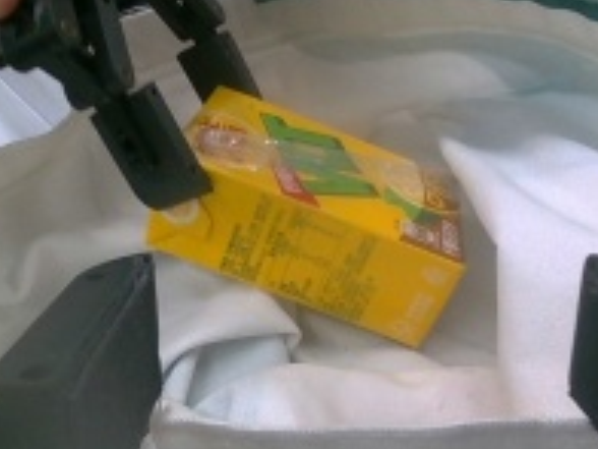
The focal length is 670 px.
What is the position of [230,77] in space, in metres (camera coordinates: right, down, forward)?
(-0.027, -0.058, 0.268)

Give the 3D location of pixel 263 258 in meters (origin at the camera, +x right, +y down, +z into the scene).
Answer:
(-0.012, 0.012, 0.225)

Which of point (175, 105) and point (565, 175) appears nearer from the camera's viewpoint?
point (565, 175)

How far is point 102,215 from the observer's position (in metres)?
0.289

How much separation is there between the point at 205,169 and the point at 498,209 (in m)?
0.094

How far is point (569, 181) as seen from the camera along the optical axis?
22.4 cm

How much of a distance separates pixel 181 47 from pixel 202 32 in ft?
0.114

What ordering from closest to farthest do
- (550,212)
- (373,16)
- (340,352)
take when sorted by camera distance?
(550,212) < (340,352) < (373,16)

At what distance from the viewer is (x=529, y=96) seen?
282 millimetres

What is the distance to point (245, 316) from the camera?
232 millimetres

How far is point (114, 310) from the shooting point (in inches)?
3.34

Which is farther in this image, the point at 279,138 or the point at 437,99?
the point at 437,99

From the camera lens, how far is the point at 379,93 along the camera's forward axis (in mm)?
305

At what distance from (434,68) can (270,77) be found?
0.077m

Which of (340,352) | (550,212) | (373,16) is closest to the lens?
(550,212)

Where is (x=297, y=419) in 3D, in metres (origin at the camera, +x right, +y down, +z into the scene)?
(0.000, 0.056, 0.188)

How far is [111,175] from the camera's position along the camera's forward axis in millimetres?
296

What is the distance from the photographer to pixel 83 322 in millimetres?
81

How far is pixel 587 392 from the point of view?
0.096 meters

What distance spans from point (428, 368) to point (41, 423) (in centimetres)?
18.2

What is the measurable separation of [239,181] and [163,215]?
0.092 ft

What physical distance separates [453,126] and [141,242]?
141mm

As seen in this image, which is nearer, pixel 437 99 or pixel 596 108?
pixel 596 108
